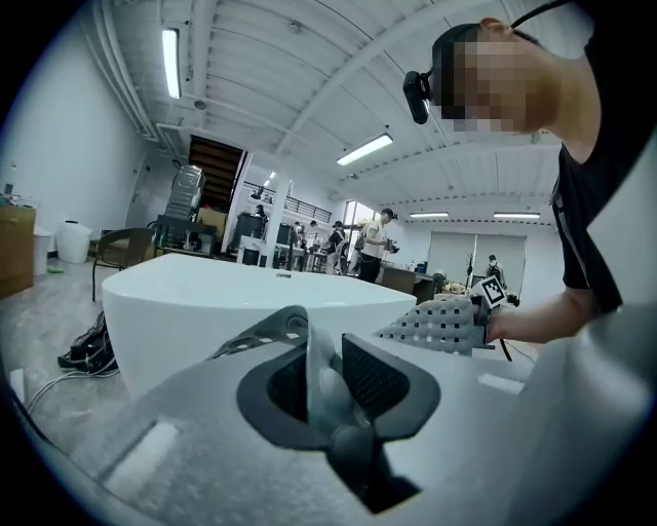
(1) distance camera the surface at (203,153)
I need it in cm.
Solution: 258
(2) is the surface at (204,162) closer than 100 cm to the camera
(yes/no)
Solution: no
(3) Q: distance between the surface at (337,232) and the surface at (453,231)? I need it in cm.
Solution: 454
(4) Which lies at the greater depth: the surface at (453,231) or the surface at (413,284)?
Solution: surface at (453,231)
